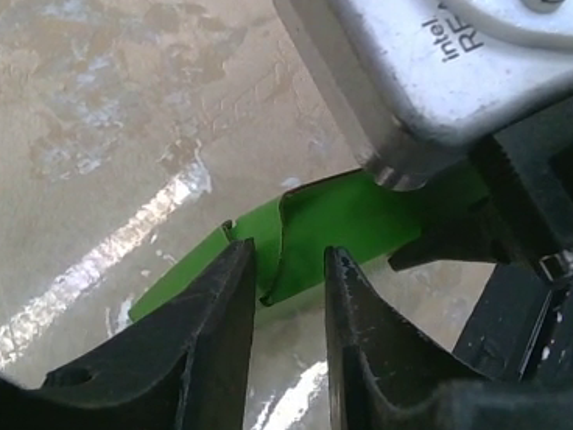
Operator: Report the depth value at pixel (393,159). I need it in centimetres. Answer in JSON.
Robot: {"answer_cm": 7.8}
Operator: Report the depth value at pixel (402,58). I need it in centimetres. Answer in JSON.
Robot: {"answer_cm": 6.8}
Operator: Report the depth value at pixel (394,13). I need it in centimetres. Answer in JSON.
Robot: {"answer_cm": 6.9}
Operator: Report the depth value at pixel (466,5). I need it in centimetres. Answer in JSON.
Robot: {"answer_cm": 6.7}
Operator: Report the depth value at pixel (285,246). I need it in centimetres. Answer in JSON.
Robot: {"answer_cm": 15.8}
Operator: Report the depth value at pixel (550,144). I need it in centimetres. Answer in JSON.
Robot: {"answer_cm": 6.9}
